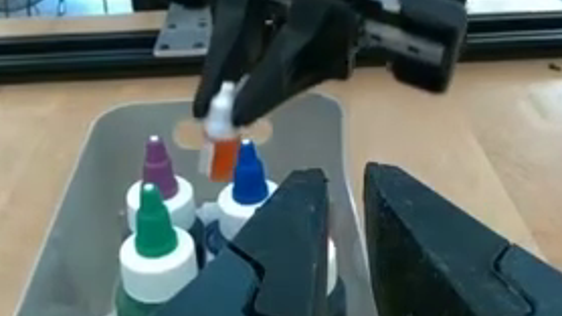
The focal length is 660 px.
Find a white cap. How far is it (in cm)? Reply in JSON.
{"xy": [154, 280], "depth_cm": 22.7}
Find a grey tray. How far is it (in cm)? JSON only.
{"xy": [77, 266], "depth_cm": 29.2}
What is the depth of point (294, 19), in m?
0.320
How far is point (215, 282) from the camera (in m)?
0.067
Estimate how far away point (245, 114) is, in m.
0.309
